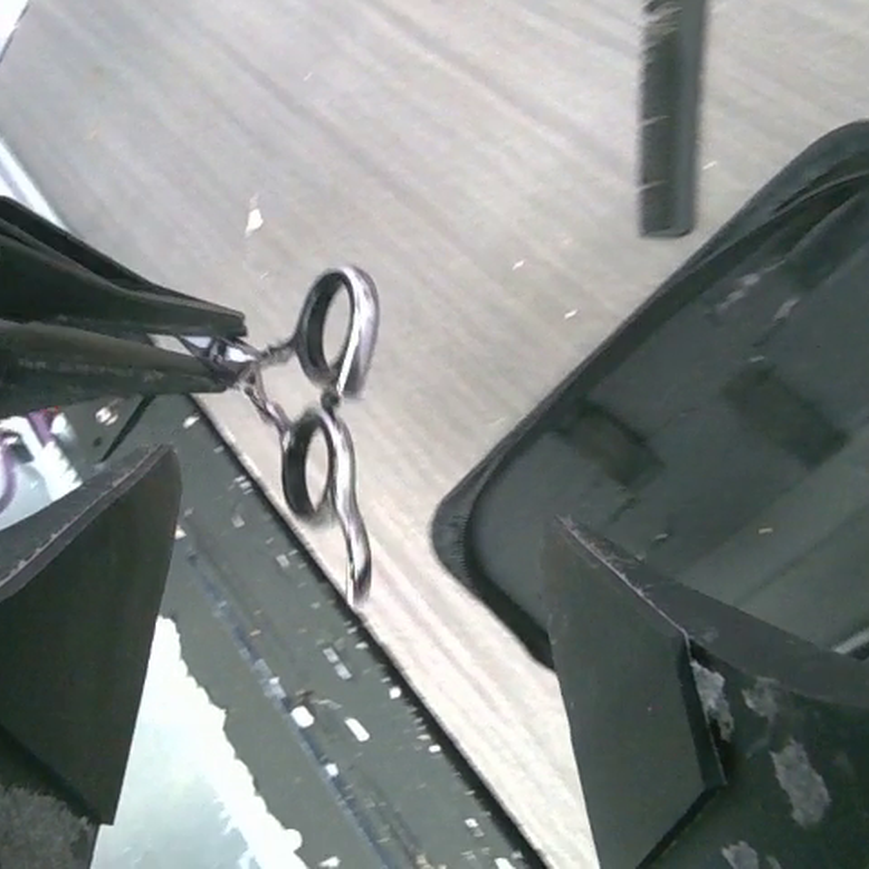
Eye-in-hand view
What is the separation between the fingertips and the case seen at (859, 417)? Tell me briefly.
Measured at the fingertips, my distance to the case seen at (859, 417) is 208 millimeters.
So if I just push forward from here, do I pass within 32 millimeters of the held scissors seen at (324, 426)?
yes
